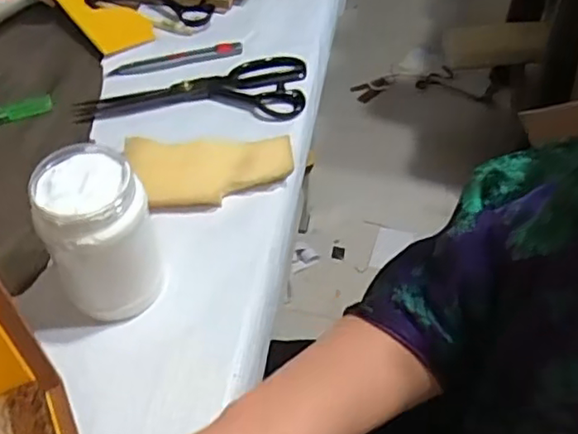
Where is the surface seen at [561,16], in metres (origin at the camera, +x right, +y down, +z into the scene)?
(0.466, -0.341, 1.052)

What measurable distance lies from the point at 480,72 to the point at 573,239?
151.8 cm

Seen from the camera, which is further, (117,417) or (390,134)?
(390,134)

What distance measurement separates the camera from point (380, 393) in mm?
358

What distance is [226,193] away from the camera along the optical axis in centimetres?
57.2

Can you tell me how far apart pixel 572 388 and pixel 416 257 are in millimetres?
140

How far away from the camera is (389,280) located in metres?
0.41

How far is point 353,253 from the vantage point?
1442 millimetres

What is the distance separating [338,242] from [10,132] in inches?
36.24

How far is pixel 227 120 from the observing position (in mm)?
654

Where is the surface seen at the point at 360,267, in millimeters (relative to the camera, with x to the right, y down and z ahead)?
(163, 115, 1416)

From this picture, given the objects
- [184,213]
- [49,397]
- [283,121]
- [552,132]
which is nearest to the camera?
[49,397]

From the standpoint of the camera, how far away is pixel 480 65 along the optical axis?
1.70m

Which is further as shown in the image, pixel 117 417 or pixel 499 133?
pixel 499 133

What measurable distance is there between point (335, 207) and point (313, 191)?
0.220ft

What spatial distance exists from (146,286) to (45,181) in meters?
0.11

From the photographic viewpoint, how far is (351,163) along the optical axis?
1.62 metres

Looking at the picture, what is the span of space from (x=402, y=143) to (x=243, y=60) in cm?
104.9

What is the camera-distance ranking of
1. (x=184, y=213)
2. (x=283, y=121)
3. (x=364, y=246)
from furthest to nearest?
(x=364, y=246) > (x=283, y=121) > (x=184, y=213)

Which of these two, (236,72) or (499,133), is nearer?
(236,72)

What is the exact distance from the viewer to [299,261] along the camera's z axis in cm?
139.3

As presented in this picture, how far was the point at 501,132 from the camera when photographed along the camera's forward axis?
68.03 inches

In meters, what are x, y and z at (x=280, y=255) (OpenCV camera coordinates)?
(-0.007, 0.034, 0.549)
